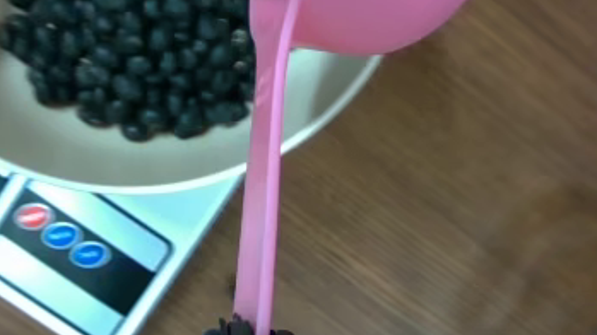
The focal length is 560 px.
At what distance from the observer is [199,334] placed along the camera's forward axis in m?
0.256

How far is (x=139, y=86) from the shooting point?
19.6 cm

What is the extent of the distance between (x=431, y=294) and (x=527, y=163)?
0.080 meters

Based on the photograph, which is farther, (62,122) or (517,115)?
(517,115)

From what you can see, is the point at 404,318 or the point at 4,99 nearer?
the point at 4,99

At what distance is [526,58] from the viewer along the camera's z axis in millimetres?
280

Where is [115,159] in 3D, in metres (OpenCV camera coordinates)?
(-0.061, -0.003, 0.180)

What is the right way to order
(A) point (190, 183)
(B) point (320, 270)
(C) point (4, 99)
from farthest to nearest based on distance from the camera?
(B) point (320, 270), (C) point (4, 99), (A) point (190, 183)

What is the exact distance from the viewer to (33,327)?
9.60 inches

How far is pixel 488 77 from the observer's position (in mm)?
277

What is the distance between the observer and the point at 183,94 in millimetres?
201

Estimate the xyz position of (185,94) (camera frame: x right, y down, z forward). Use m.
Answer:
(-0.042, -0.027, 0.202)

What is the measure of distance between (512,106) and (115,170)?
19.7cm

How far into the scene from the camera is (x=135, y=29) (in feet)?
0.641

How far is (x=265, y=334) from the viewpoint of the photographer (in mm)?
85

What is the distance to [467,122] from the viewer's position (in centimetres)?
27.5

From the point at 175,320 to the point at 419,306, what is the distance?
0.382 feet

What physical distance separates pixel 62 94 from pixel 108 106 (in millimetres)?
17

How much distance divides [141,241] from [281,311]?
0.248ft

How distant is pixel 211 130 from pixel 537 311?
7.44 inches

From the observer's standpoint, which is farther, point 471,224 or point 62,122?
point 471,224

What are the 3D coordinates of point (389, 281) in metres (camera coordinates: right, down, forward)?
(0.042, 0.054, 0.271)

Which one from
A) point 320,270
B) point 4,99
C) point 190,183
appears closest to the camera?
point 190,183
